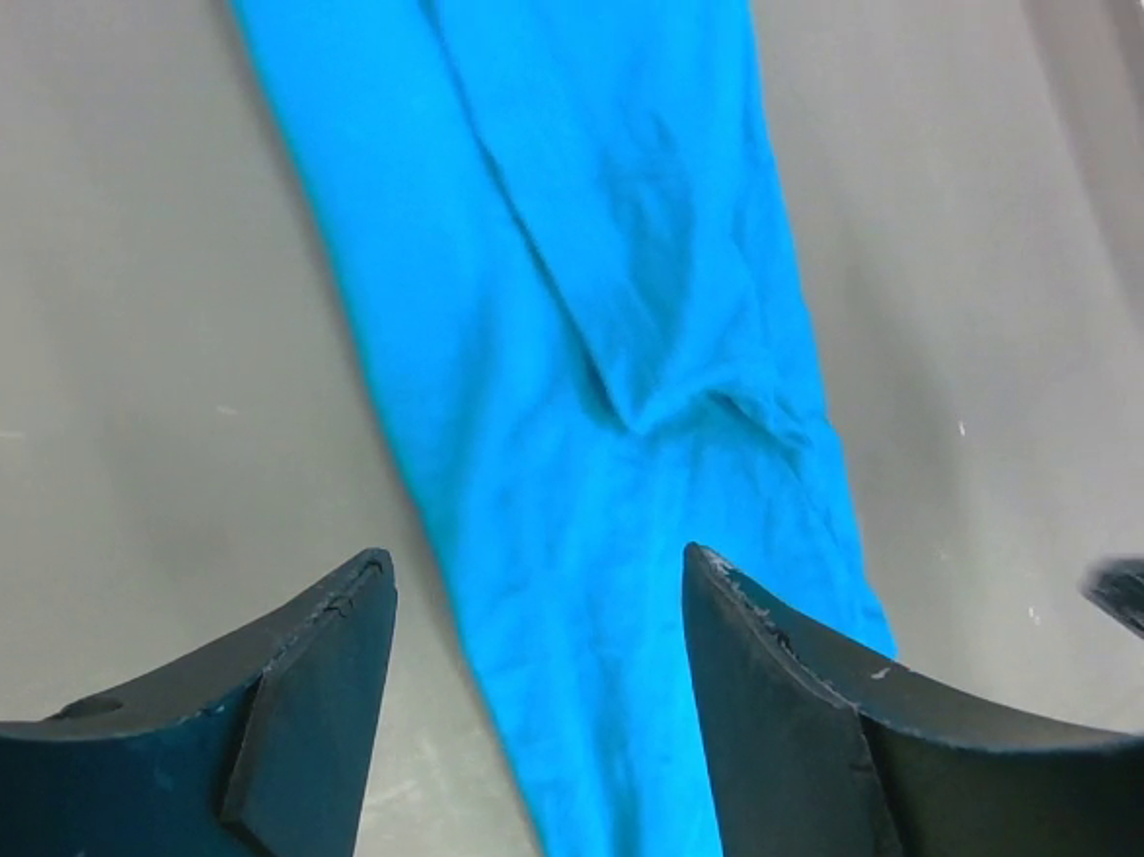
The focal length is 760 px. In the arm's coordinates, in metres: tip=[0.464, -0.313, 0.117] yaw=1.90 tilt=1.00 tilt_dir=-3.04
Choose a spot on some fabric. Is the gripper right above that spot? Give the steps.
Fabric: pixel (544, 193)
Spot straight below the gripper: (450, 556)
Gap right in the image: about 0.027 m
Gap up in the image: about 0.110 m
Image right, in the arm's axes = (cos(yaw), sin(yaw)) = (cos(1.90), sin(1.90)) = (-0.323, 0.946)
Image up, in the arm's axes = (-sin(yaw), cos(yaw)) = (-0.946, -0.323)
Move = gap right * image right + gap up * image up = 0.027 * (-0.323, 0.946) + 0.110 * (-0.946, -0.323) = (-0.113, -0.010) m
New position = tip + move = (0.464, -0.313) + (-0.113, -0.010) = (0.351, -0.323) m
Length of the move = sqrt((-0.113)^2 + (-0.010)^2) = 0.113 m
Lined up (within 0.02 m)? 0.113 >= 0.02, so no
